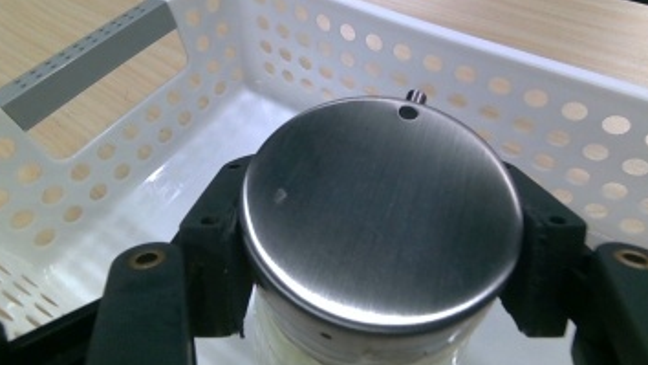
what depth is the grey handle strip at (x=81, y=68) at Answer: Around 16.1 cm
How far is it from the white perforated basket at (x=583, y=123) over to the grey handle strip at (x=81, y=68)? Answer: Around 19.8 cm
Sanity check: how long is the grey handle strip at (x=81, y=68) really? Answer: Around 7.8 cm
